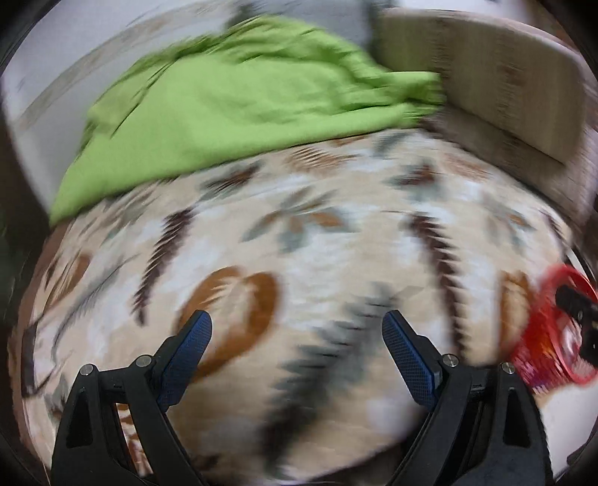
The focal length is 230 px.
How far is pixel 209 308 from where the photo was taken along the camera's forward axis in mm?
230

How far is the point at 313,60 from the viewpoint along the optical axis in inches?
21.66

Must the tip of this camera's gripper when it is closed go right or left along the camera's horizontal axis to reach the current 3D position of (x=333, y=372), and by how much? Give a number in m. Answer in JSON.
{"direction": "right", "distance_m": 0.031}

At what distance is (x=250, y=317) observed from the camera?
0.218 metres

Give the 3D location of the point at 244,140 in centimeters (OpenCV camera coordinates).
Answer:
(-12.3, -25.4, 48.3)

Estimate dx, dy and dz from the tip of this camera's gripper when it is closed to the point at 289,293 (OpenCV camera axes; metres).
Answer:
(-0.008, 0.011, 0.103)

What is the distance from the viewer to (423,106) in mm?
531

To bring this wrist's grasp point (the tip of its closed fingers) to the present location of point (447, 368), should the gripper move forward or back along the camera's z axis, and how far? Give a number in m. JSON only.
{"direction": "back", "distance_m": 0.069}

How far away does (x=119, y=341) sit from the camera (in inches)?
7.54

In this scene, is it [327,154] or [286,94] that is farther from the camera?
[286,94]

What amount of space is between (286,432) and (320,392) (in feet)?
0.153

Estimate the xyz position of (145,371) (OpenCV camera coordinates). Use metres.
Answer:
(-0.055, 0.044, 0.061)

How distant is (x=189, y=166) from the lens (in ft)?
1.542

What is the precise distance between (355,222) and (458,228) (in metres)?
0.156

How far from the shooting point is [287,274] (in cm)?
25.3

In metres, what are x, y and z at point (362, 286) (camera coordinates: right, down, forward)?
(0.067, 0.039, 0.230)

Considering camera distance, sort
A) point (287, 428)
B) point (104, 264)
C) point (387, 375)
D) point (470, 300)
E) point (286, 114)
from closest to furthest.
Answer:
1. point (287, 428)
2. point (387, 375)
3. point (470, 300)
4. point (104, 264)
5. point (286, 114)

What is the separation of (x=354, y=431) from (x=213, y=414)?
0.399ft

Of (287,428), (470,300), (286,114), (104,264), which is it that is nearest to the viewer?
(287,428)

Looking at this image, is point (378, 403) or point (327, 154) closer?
point (378, 403)

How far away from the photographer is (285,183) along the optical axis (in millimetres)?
396

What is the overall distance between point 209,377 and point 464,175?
0.554 m

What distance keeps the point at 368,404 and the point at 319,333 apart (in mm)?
81

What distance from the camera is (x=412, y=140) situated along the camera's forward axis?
1.635 ft

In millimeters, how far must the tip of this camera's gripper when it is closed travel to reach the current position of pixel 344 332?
89

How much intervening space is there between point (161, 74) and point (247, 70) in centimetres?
26.3
